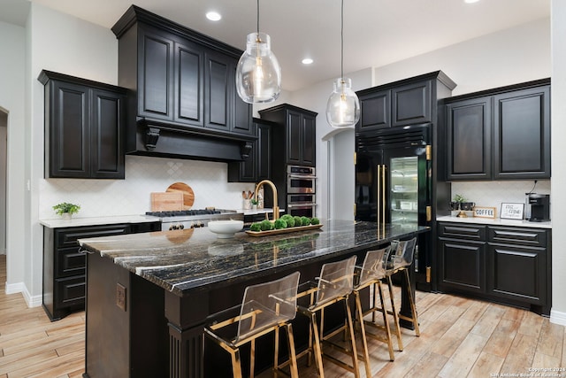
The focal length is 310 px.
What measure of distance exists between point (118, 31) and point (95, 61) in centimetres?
46

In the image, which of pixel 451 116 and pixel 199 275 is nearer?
pixel 199 275

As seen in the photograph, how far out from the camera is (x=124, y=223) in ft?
11.0

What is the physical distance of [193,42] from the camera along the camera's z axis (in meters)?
3.97

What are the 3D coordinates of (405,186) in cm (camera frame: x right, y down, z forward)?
(166, -4, 424)

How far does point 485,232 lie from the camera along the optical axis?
357 centimetres

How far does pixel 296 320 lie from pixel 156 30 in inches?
137

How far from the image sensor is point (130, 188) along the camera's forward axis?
401 cm

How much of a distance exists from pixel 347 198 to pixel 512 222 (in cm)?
347

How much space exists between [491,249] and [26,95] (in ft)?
18.6

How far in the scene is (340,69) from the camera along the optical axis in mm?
5301

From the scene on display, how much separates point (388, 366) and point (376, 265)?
0.72 m

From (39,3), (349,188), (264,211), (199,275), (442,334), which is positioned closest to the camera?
(199,275)

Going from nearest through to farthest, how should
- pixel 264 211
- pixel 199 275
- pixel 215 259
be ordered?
pixel 199 275, pixel 215 259, pixel 264 211

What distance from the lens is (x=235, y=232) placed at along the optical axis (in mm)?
2221

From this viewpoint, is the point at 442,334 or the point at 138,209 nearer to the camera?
the point at 442,334

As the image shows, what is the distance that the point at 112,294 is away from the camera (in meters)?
1.70

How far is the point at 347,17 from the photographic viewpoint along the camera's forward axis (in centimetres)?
368

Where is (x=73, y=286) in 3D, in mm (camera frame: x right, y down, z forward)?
(-2090, 972, 3129)

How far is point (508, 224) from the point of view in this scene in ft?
11.2

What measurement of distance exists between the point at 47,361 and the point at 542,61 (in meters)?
5.77

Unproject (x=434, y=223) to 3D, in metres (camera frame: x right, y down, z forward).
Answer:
(1.90, 0.43, 3.93)

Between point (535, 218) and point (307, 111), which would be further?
point (307, 111)
